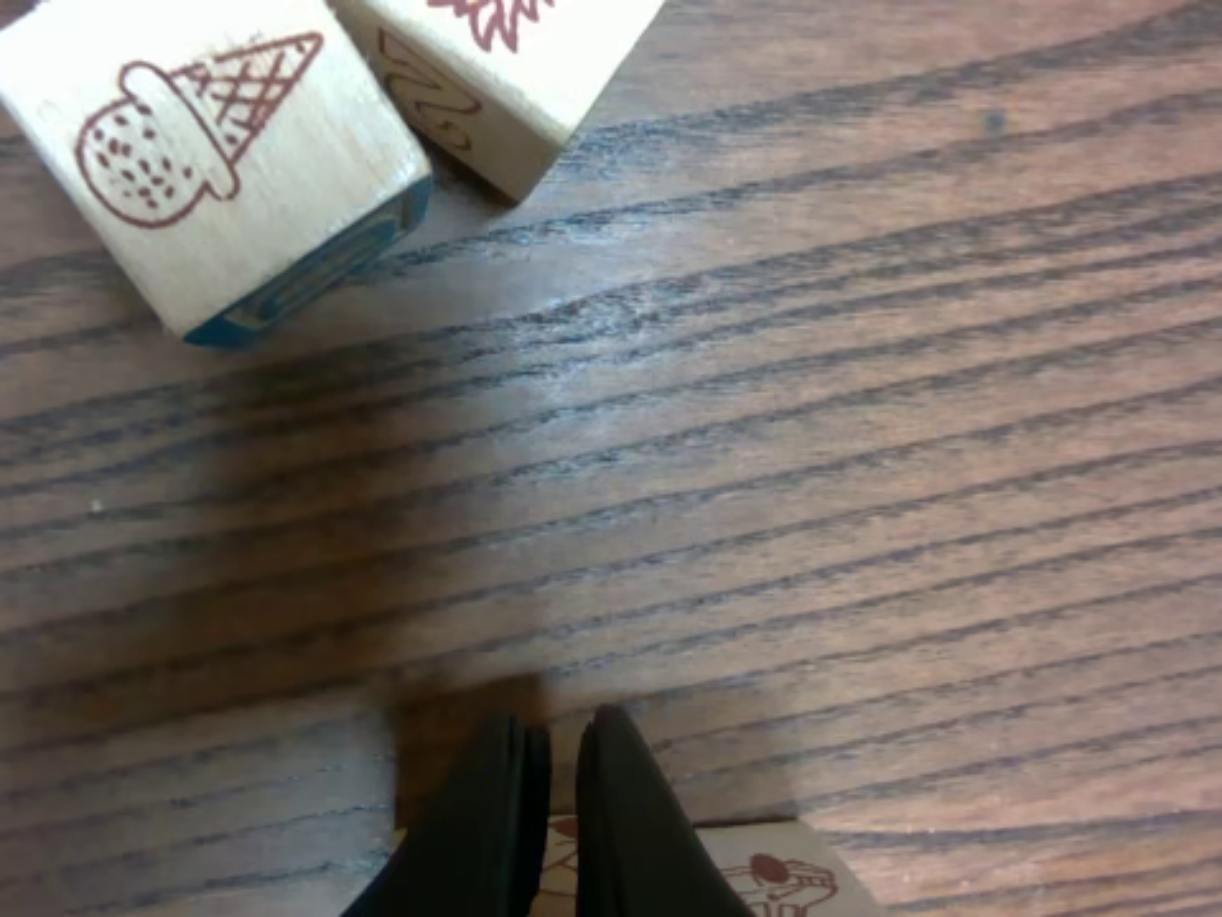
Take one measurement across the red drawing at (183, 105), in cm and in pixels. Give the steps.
Real size ≈ 1.3 cm
Opposite edges: (122, 69), (250, 144)
Size in the image = √((250 − 122)² + (144 − 69)²) = 148 px
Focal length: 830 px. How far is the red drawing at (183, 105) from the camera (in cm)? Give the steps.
Depth = focal length × real size / size in the image = 830 × 1.3 / 148 = 7.3 cm
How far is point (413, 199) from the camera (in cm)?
8.8
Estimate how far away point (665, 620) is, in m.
0.12
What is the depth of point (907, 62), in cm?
11.6
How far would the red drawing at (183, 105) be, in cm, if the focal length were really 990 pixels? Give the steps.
Depth = focal length × real size / size in the image = 990 × 1.3 / 148 = 8.7 cm
